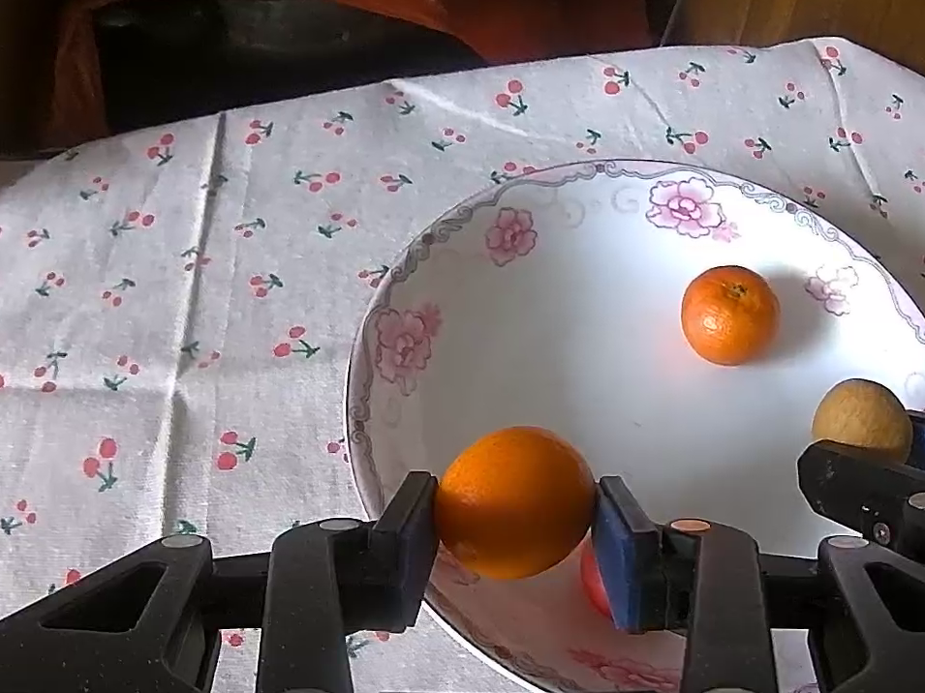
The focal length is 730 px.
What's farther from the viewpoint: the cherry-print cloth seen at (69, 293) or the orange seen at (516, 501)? cherry-print cloth
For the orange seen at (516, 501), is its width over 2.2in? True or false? false
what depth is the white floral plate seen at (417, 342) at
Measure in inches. 8.3
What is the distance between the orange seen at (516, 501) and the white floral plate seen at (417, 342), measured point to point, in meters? 0.082
